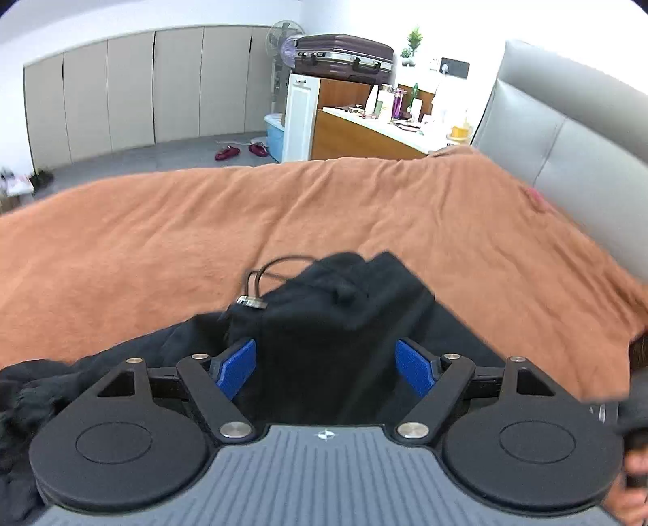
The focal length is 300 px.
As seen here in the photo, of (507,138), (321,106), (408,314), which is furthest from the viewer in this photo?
(321,106)

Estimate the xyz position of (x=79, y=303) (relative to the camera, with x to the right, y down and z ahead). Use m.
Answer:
(-0.238, 0.031, 0.219)

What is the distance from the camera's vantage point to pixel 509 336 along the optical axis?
10.15 inches

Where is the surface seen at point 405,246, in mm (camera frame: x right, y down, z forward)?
(95, -30, 356)

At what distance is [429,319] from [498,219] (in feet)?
1.12

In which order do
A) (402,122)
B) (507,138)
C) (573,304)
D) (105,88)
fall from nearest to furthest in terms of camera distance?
(573,304) < (507,138) < (402,122) < (105,88)

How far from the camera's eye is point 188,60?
1.81 m

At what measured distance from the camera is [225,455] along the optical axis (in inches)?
2.18

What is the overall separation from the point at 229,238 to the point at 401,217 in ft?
0.76

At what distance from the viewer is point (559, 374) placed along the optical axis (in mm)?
222

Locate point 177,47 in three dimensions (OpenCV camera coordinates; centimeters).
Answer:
(-118.2, -177.0, 169.1)

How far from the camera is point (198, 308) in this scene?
244mm

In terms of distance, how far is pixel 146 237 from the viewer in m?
0.30

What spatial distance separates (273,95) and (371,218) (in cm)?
235.0

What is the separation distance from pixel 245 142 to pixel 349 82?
1.40 m

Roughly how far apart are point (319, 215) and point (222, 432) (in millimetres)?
336

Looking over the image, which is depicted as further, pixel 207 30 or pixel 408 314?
pixel 207 30

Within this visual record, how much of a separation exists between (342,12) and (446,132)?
126.8 centimetres

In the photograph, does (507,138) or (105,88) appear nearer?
(507,138)

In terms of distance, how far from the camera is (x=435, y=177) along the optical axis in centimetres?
51.1

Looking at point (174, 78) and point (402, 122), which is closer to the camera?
point (402, 122)

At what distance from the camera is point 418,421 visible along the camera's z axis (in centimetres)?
6.4

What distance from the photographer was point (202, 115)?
218.1 centimetres
